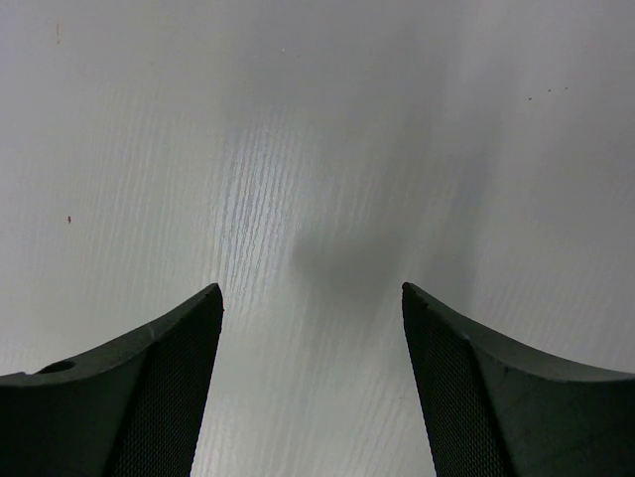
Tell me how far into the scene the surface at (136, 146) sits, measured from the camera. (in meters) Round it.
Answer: About 0.20 m.
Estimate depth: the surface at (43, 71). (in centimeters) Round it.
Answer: About 20 cm.
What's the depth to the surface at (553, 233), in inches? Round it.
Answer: About 7 in.
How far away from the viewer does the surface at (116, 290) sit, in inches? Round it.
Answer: About 8 in.
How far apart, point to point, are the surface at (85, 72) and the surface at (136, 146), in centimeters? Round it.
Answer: About 5 cm.
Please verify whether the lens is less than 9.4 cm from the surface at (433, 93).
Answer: No.
